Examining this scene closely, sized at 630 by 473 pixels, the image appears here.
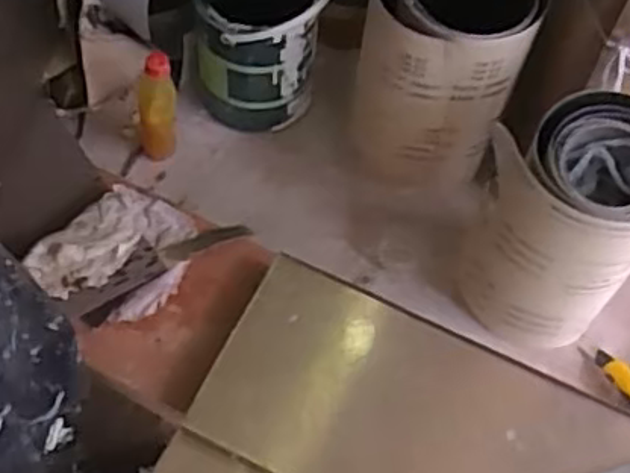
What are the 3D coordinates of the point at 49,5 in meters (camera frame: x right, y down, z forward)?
(-0.378, -0.328, 1.250)

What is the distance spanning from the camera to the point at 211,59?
3.861ft

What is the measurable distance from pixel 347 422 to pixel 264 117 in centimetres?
47.6

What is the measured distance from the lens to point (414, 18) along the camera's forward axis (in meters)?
1.05

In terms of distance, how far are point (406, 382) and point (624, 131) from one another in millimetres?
368

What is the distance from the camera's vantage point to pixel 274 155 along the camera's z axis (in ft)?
4.17

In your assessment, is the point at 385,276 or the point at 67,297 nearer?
the point at 67,297

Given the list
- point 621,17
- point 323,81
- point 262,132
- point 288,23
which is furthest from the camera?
point 323,81

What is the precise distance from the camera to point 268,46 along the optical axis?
1.12 metres

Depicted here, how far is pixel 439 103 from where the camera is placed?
1.11 meters

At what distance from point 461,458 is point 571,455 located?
120 mm

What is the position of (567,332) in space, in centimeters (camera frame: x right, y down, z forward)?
(32.6, 12.4, 113.0)

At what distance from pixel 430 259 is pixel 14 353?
1.790 ft

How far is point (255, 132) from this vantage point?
1.29m

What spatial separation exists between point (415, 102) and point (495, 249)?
211mm

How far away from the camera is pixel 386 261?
1185 mm

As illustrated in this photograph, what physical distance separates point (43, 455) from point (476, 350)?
1.730 feet

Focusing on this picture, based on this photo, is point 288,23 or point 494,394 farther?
point 288,23

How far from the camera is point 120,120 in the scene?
4.180 feet

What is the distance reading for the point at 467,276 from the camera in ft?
3.74

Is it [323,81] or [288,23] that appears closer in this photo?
[288,23]

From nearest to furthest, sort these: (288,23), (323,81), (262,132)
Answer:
(288,23) → (262,132) → (323,81)

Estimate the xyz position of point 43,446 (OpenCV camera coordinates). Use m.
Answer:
(-0.321, 0.248, 1.020)
